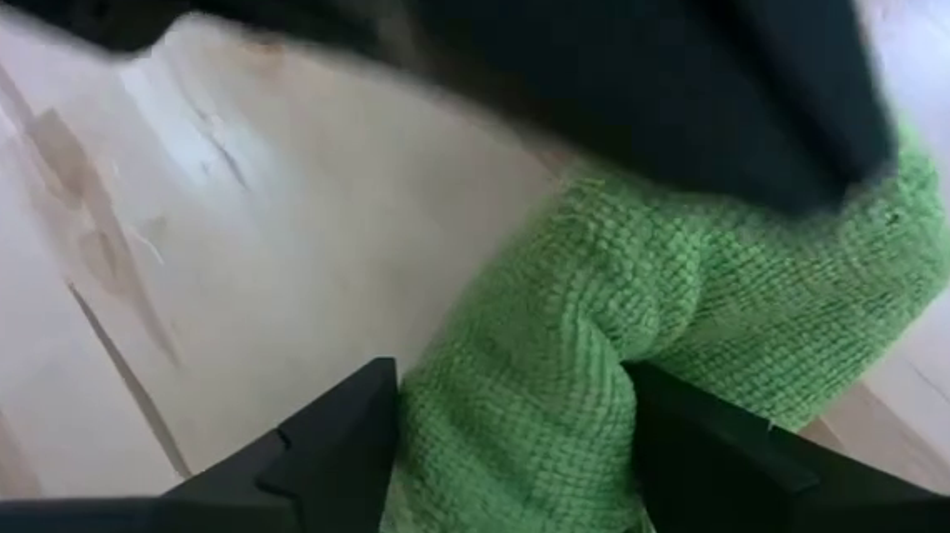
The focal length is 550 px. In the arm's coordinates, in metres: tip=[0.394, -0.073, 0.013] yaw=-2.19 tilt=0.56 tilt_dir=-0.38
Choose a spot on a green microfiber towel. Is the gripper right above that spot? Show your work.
Green microfiber towel: pixel (669, 280)
Spot straight below the gripper: (520, 384)
Offset right in the picture ~ 0.024 m
Offset up in the picture ~ 0.015 m
Picture right, in the arm's axes = (cos(yaw), sin(yaw)) = (cos(-2.19), sin(-2.19)) = (-0.580, -0.814)
Picture up, in the arm's axes = (-sin(yaw), cos(yaw)) = (0.814, -0.580)
Move = offset right * picture right + offset up * picture up = 0.024 * (-0.580, -0.814) + 0.015 * (0.814, -0.580) = (-0.002, -0.028) m
Goal = tip + move = (0.394, -0.073) + (-0.002, -0.028) = (0.392, -0.101) m
Distance to move = sqrt((-0.002)**2 + (-0.028)**2) = 0.028 m
Lined up (within 0.02 m)? 0.028 >= 0.02, so no
